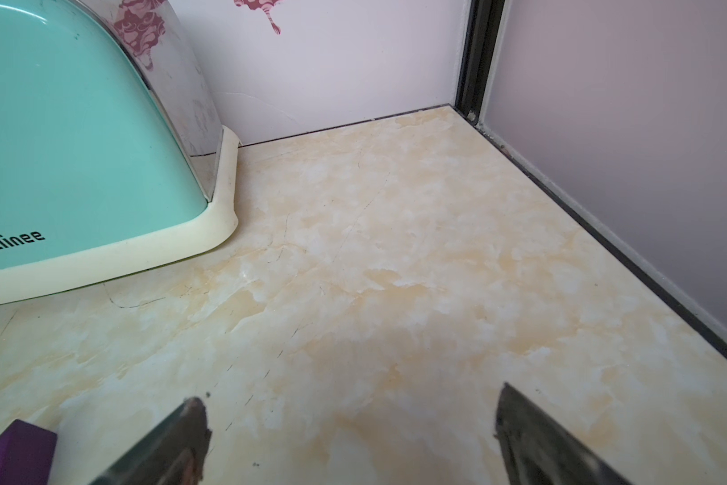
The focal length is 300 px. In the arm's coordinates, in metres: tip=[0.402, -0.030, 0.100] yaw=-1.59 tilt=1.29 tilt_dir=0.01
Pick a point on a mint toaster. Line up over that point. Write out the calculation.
Mint toaster: pixel (50, 145)
Spot straight below the gripper: (370, 482)
Gap right in the picture ≈ -0.188 m
Gap up in the picture ≈ 0.135 m
Picture right, in the arm's axes = (cos(yaw), sin(yaw)) = (cos(-1.59), sin(-1.59)) = (-0.019, -1.000)
Picture up, in the arm's axes = (-sin(yaw), cos(yaw)) = (1.000, -0.019)
Move = gap right · picture right + gap up · picture up = -0.188 · (-0.019, -1.000) + 0.135 · (1.000, -0.019) = (0.139, 0.185) m
Goal = tip + move = (0.402, -0.030) + (0.139, 0.185) = (0.541, 0.155) m
Distance to move = √(0.139² + 0.185²) = 0.231 m
Lined up to begin with (within 0.02 m)? 0.231 ≥ 0.02, so no
